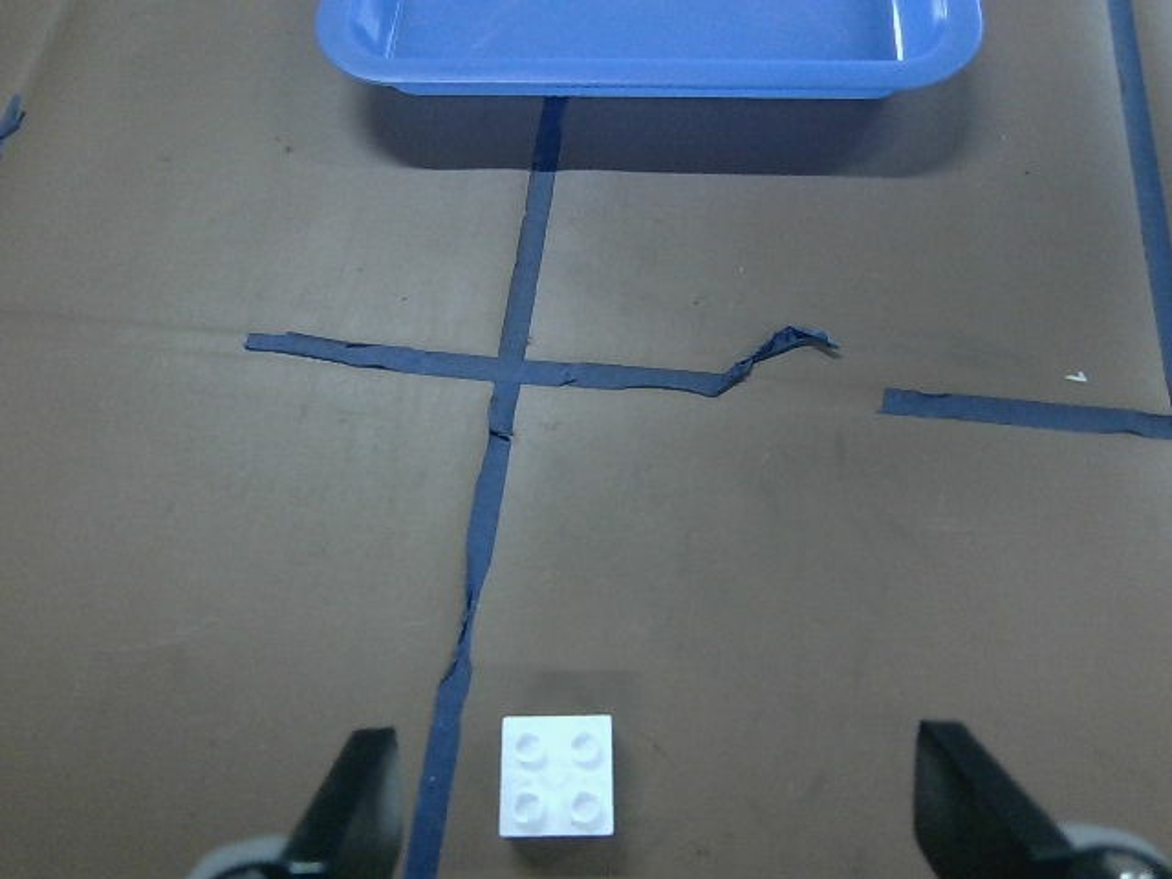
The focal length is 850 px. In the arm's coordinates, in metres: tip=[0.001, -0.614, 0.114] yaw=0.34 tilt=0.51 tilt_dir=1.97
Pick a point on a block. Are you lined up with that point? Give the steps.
Block: at (555, 759)
Where the gripper would land: (643, 774)
Offset right in the picture ≈ -0.026 m
Offset up in the picture ≈ 0.004 m
Picture right, in the arm's axes = (cos(yaw), sin(yaw)) = (cos(0.34), sin(0.34)) = (0.943, 0.333)
Picture up, in the arm's axes = (-sin(yaw), cos(yaw)) = (-0.333, 0.943)
Move = offset right * picture right + offset up * picture up = -0.026 * (0.943, 0.333) + 0.004 * (-0.333, 0.943) = (-0.026, -0.005) m
Target = tip + move = (0.001, -0.614) + (-0.026, -0.005) = (-0.025, -0.619) m
Length of the move = sqrt((-0.026)^2 + (-0.005)^2) = 0.026 m
Lined up (within 0.02 m)? 0.026 >= 0.02, so no
